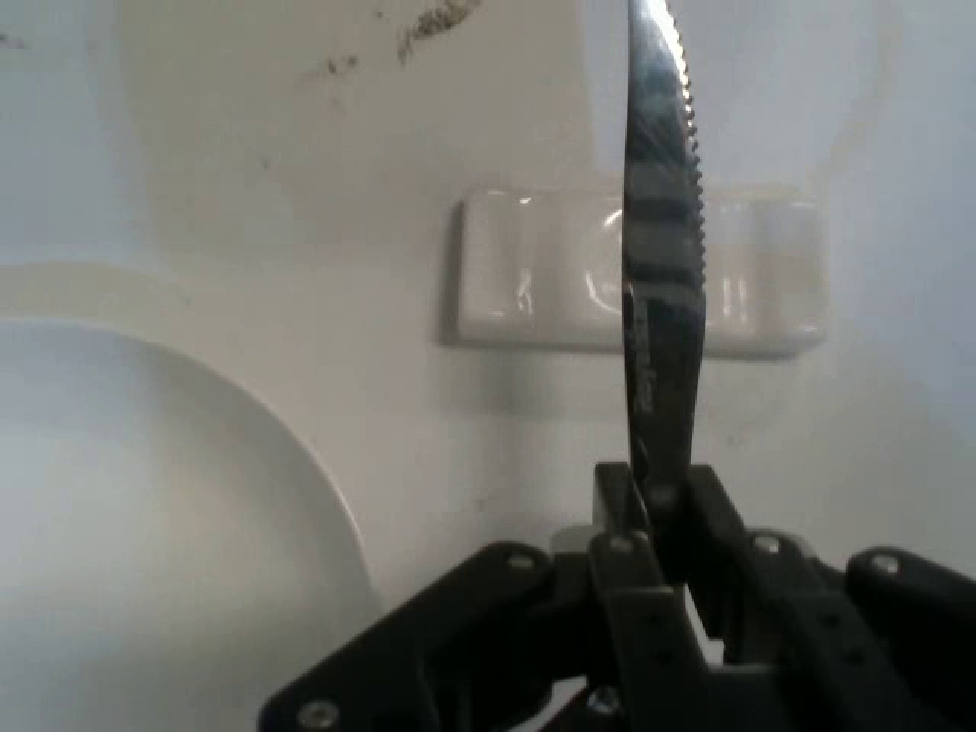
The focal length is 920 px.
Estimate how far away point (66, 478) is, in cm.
25.3
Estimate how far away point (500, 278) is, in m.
0.26
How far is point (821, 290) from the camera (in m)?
0.26
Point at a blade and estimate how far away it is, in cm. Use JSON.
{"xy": [662, 191], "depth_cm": 16.8}
